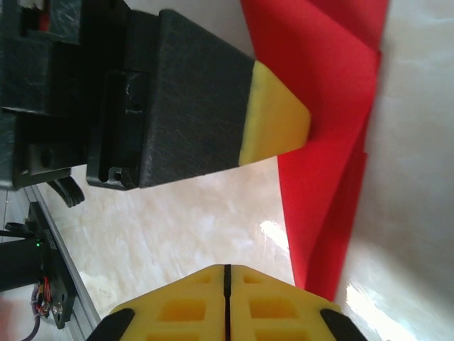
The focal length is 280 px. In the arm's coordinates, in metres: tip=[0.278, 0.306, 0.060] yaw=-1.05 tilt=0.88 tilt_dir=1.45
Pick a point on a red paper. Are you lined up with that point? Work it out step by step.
Red paper: pixel (319, 44)
Spot straight below the gripper: (300, 252)
Gap right in the image: about 0.012 m
Gap up in the image: about 0.093 m
Image right, in the arm's axes = (cos(yaw), sin(yaw)) = (cos(-1.05), sin(-1.05)) = (0.498, -0.867)
Image up, in the arm's axes = (-sin(yaw), cos(yaw)) = (0.867, 0.498)
Move = gap right * image right + gap up * image up = 0.012 * (0.498, -0.867) + 0.093 * (0.867, 0.498) = (0.087, 0.036) m
Target = tip + move = (0.278, 0.306) + (0.087, 0.036) = (0.365, 0.342) m
Length of the move = sqrt(0.087^2 + 0.036^2) = 0.094 m
Lined up (within 0.02 m)? 0.094 >= 0.02, so no
